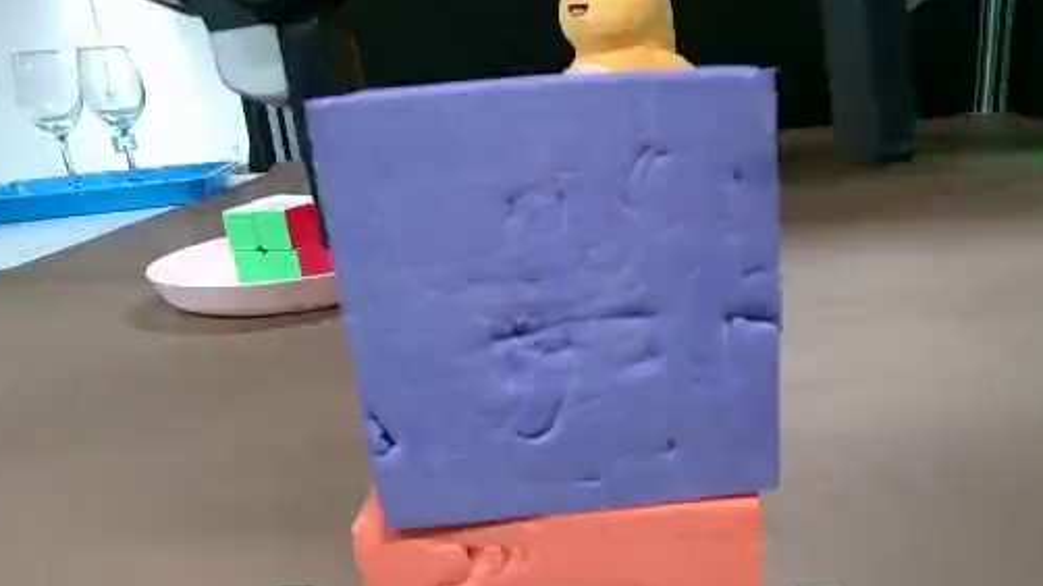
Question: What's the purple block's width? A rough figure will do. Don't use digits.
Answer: fifty-nine millimetres

